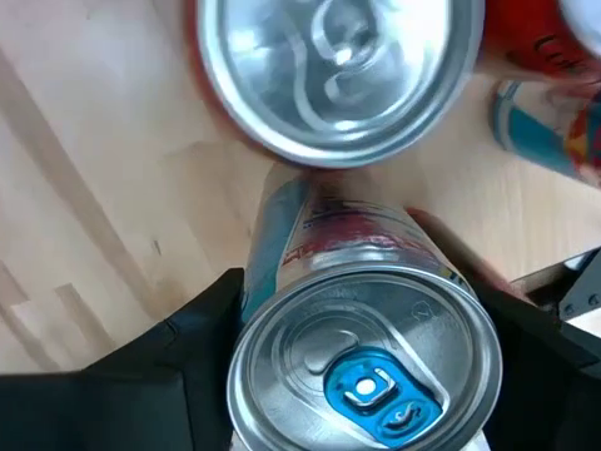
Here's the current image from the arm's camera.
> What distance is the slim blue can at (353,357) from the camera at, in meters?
0.072 m.
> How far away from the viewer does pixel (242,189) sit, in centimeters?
26.2 cm.
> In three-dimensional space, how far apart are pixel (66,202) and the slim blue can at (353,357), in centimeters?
23.8 cm.
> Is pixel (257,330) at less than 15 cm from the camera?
Yep.
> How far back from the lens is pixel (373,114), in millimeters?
85 mm.
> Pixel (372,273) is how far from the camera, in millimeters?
70 mm.
